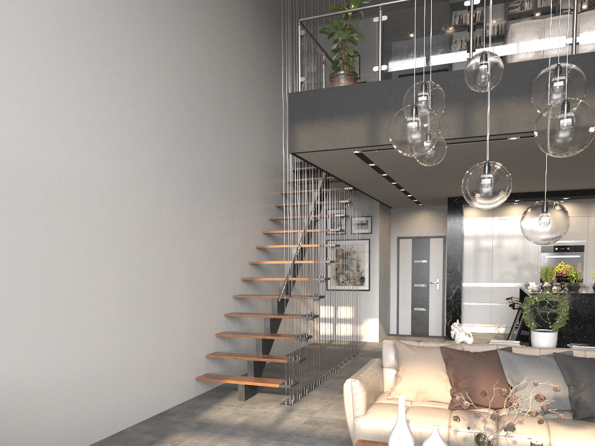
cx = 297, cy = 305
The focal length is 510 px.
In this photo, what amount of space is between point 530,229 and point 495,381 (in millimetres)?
1636

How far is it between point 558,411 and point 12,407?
396 cm

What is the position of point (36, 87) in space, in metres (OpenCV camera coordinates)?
(-1.91, -1.60, 3.72)

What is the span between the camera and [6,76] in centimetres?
349

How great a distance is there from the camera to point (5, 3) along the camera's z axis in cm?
347

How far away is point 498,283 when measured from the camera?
9.02 meters

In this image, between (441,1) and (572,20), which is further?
(441,1)

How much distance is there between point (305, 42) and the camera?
16.9 ft

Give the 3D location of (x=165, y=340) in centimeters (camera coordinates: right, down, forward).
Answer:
(-137, 36, 527)

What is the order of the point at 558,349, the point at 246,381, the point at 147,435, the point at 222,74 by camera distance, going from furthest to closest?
the point at 222,74 > the point at 246,381 > the point at 147,435 > the point at 558,349

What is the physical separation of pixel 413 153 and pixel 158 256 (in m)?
3.39

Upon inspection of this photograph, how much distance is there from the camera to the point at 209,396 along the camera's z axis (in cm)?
583

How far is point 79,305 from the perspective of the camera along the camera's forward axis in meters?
4.15

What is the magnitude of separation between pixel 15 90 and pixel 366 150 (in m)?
3.12

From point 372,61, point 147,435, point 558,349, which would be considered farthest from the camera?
point 372,61

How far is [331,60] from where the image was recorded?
507 centimetres

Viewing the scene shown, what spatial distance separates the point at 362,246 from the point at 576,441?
6.68 metres

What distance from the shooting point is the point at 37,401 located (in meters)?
3.79

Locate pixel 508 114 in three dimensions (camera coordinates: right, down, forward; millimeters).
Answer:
(1854, -1683, 4476)

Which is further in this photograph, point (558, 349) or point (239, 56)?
point (239, 56)

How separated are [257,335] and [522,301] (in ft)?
13.8

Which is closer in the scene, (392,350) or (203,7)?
(392,350)

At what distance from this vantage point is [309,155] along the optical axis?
536 centimetres
